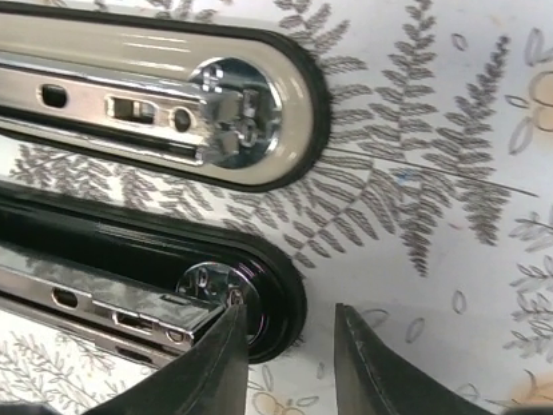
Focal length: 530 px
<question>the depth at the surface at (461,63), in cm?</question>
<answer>12.3 cm.</answer>
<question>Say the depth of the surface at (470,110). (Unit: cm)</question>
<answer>12.5 cm.</answer>
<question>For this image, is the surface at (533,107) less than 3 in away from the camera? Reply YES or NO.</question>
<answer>NO.</answer>
